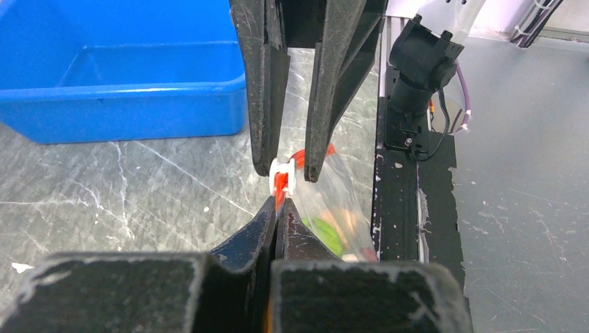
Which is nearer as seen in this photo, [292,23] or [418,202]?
[292,23]

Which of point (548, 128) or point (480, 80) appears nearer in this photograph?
point (548, 128)

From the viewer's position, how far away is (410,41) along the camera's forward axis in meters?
0.407

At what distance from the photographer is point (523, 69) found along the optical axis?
1.933 feet

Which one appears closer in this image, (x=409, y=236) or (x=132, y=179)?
(x=409, y=236)

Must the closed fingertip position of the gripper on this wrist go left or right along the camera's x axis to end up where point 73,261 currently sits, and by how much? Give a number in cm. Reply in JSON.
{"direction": "left", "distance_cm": 1.9}

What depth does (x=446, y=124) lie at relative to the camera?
49.6cm

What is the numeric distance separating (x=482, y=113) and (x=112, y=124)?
596 millimetres

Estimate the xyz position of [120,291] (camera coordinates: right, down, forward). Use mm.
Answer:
(-18, 13, 31)

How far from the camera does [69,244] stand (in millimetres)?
379

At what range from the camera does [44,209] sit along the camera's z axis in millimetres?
404

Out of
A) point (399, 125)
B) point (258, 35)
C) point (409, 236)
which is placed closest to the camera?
point (258, 35)

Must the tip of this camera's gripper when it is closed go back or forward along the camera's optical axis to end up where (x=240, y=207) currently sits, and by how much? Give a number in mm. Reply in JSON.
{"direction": "forward", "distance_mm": 264}

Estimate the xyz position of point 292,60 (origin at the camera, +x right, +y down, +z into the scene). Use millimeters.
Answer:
(-2, -215, 594)

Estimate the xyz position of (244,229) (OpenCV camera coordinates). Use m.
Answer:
(-0.016, 0.021, 0.100)

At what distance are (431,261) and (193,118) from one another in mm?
369

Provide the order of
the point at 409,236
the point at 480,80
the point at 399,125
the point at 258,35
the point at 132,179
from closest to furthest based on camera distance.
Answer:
the point at 258,35 → the point at 409,236 → the point at 132,179 → the point at 399,125 → the point at 480,80

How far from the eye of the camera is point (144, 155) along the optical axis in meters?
0.458

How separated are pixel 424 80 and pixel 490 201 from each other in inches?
7.68

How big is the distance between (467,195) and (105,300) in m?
0.477

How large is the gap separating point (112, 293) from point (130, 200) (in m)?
0.438

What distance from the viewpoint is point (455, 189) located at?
1.415 ft

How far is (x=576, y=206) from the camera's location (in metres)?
0.421

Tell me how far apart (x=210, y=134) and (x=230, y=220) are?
0.486 ft

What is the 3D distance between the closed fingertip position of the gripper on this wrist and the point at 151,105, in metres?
0.318

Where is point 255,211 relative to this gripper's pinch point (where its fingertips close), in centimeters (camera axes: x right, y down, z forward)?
(-4.6, 4.1, 26.1)

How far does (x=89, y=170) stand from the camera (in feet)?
1.448
